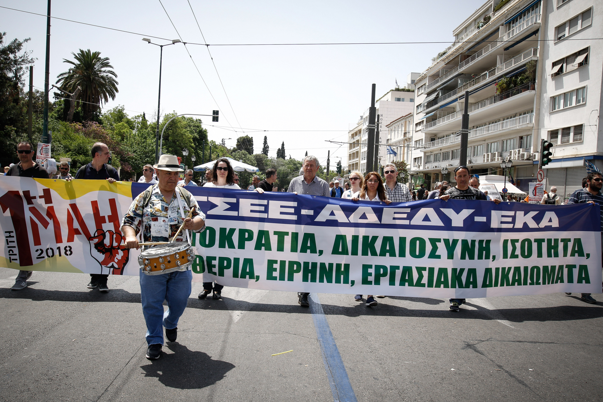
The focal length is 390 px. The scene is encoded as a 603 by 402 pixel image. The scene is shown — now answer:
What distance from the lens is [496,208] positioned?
18.7 feet

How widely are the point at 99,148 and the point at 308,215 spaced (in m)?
3.25

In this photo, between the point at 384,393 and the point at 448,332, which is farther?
the point at 448,332

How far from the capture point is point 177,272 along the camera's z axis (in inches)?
142

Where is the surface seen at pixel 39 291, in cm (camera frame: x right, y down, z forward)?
(-366, 125, 541)

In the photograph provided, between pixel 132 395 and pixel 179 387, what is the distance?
1.09ft

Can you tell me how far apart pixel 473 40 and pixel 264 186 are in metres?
42.0

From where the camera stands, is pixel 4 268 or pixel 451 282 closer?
pixel 451 282

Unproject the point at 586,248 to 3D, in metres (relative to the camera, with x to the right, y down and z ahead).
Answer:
(4.29, 0.72, 5.98)

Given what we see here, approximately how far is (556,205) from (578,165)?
25704 mm

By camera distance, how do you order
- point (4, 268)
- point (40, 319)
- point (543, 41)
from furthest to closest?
point (543, 41) → point (4, 268) → point (40, 319)

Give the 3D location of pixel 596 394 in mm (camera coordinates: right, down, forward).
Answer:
(2345, 1542, 3169)

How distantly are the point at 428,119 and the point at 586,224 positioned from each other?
1932 inches

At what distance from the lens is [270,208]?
559 centimetres

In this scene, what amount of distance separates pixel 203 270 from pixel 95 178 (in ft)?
7.24

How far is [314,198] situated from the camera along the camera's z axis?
561 centimetres

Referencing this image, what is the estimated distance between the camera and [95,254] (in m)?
5.58

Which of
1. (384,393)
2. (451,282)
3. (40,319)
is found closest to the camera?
(384,393)

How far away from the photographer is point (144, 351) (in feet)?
11.9

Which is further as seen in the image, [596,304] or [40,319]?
[596,304]

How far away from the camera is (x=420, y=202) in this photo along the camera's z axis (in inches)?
222

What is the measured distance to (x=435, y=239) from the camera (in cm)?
554

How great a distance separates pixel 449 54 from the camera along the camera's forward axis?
46.3 metres
